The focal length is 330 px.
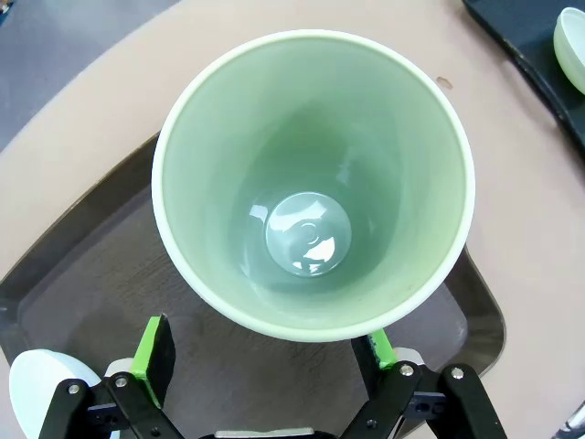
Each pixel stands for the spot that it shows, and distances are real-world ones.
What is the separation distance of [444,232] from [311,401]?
194 mm

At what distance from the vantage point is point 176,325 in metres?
0.243

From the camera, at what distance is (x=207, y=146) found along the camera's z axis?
111 millimetres

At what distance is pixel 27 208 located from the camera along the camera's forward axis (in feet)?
0.884

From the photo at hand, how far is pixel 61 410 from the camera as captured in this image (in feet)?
0.245

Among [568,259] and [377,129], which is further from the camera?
[568,259]

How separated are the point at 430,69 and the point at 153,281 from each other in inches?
11.94

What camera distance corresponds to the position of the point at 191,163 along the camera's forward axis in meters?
0.104

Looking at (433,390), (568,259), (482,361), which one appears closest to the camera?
(433,390)

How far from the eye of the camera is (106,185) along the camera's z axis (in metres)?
0.243

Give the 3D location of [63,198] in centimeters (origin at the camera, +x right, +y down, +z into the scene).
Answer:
(-21.1, -2.7, 26.7)

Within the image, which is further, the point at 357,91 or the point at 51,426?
the point at 357,91

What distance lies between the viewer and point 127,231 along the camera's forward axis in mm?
254

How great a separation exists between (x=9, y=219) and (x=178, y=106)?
12.72 inches

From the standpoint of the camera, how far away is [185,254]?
0.086m

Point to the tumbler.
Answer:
(311,184)

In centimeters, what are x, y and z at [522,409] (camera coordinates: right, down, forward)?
(21.8, 16.8, 21.5)

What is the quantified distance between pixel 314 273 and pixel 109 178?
179 mm
